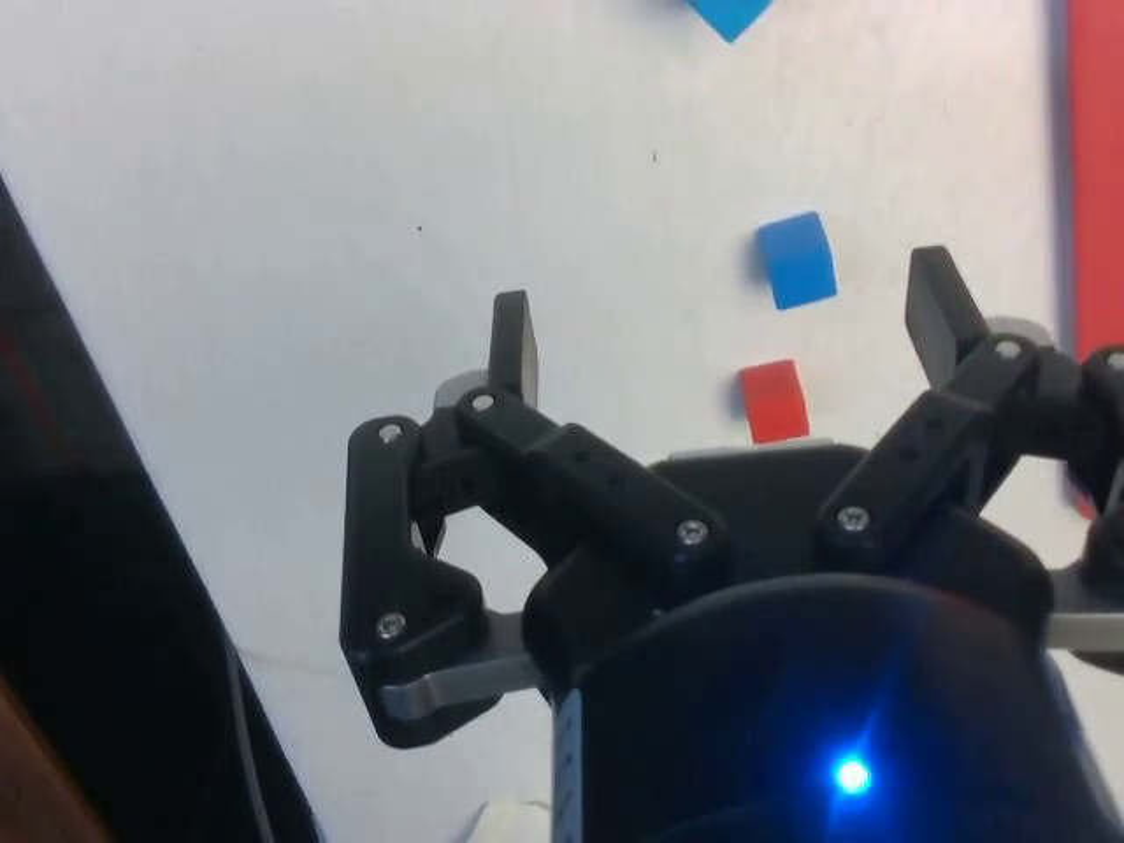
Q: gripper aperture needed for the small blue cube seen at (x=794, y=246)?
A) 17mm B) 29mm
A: B) 29mm
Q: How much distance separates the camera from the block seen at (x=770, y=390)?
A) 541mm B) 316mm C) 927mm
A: A) 541mm
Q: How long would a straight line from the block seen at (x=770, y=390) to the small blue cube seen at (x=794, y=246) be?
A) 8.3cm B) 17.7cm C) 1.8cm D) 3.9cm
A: A) 8.3cm
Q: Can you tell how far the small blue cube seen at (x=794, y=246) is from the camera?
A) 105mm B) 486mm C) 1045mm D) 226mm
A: B) 486mm
